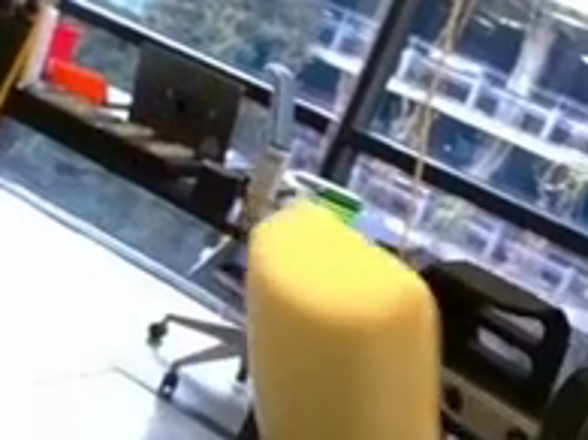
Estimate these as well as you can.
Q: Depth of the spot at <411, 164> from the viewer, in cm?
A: About 353.5 centimeters.
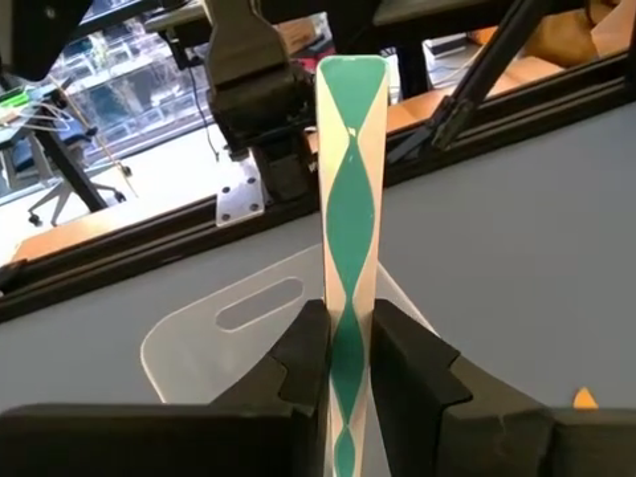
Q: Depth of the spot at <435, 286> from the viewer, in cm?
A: About 31.1 centimeters.
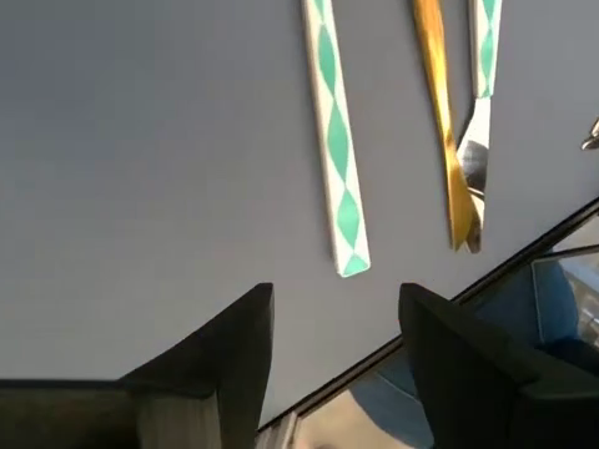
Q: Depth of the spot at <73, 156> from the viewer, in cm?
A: About 11.8 centimeters.
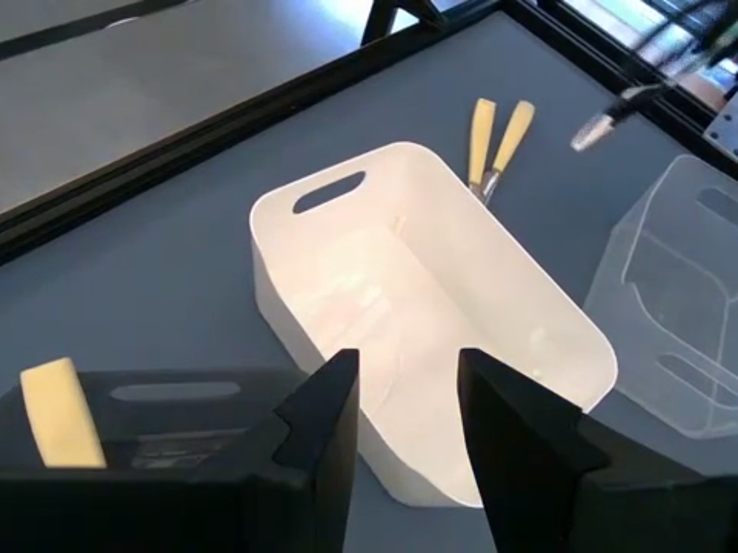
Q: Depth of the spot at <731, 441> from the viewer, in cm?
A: About 37.5 centimeters.
